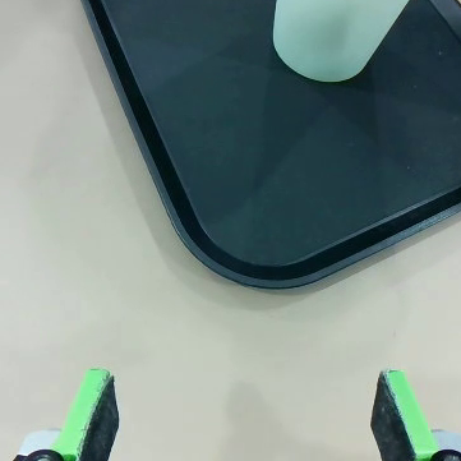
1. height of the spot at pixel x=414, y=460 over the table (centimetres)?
It's 14.7 centimeters up.
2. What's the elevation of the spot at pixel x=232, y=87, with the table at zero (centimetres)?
It's 0.0 centimeters up.
